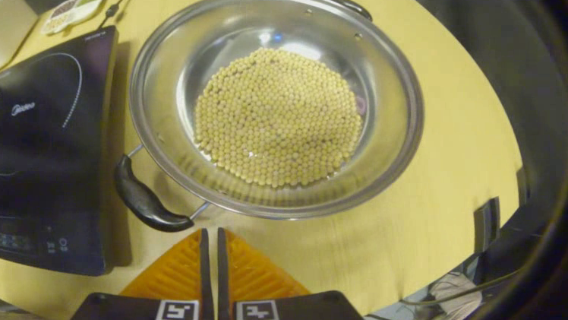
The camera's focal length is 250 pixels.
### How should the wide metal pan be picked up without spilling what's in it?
Keep it level, holding both handles

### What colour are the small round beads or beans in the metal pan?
Pale yellow

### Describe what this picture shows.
A wide metal pan holding many small round pieces sits on a table next to a black cooktop, with the orange jaws of a gripper in front.

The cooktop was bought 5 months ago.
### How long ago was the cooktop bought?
5 months ago

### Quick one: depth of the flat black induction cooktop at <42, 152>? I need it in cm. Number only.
15.3

